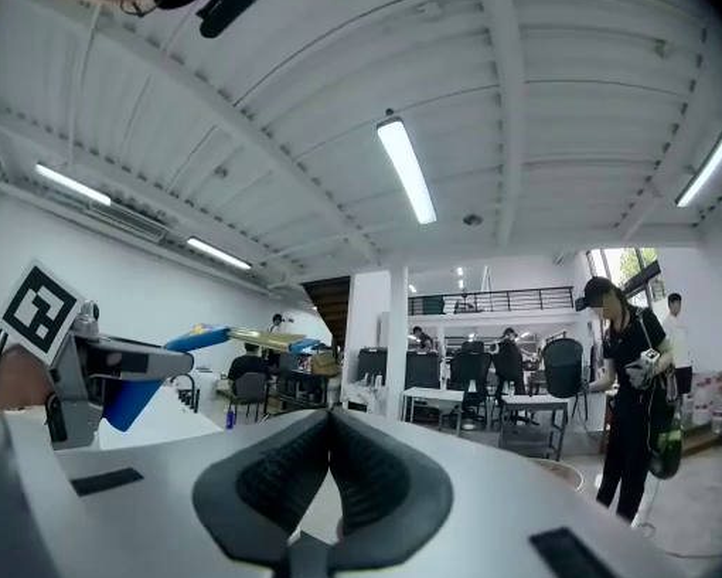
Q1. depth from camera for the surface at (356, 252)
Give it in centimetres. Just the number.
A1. 396

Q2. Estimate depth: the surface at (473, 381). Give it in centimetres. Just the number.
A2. 277

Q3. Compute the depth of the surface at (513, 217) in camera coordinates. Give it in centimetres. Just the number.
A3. 231

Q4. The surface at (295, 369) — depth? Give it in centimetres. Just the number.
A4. 408

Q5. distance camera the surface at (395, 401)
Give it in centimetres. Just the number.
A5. 298

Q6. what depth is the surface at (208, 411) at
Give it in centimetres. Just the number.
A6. 309

